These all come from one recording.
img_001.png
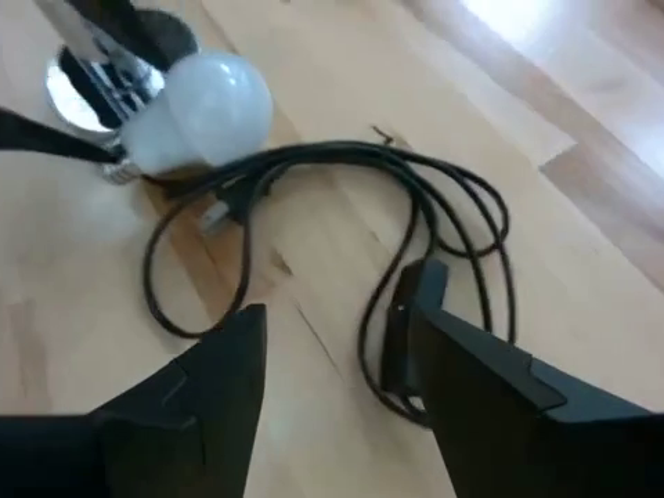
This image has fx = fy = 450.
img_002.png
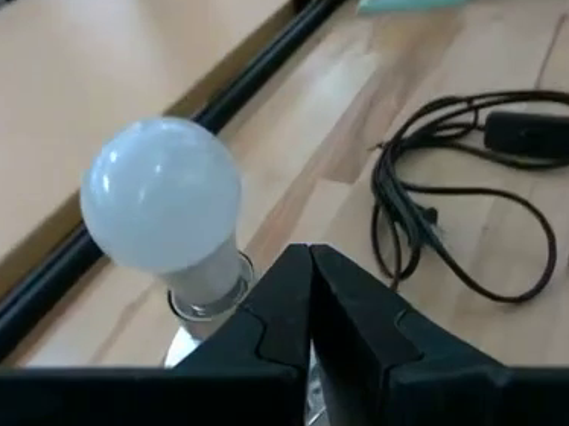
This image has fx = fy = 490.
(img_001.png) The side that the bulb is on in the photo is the left.
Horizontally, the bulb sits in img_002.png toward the left.
